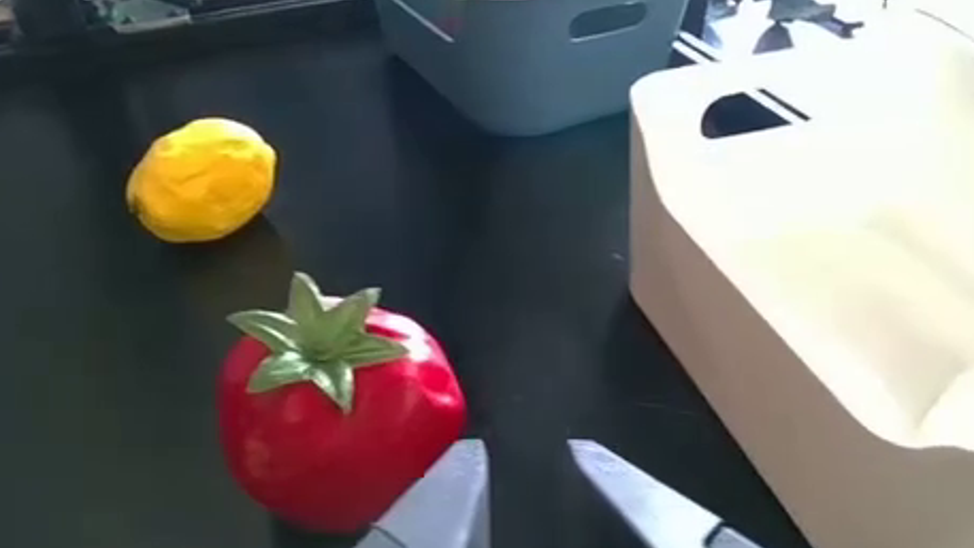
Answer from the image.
Input: Counting pixel columns from the left edge, does the yellow lemon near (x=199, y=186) come before the middle column?
Output: Yes
Input: If a cord tied at the lens exactly reached the tomato near (x=342, y=410), would it be too short for the yellow lemon?
Output: Yes
Input: If someone viewed this photo upside down, would the yellow lemon look higher than the tomato near (x=342, y=410) to them?
Output: No
Input: In normalised coordinates running from -1 at the right edge to +1 at the left edge, is the yellow lemon's horizontal coordinate negative or positive?
Output: Positive
